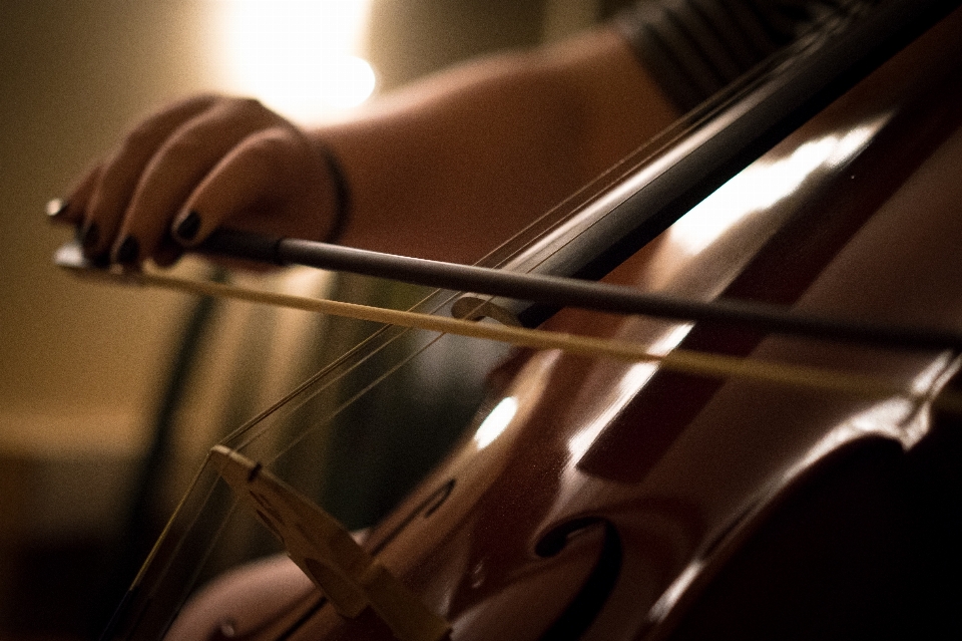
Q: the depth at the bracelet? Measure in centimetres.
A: 60.4
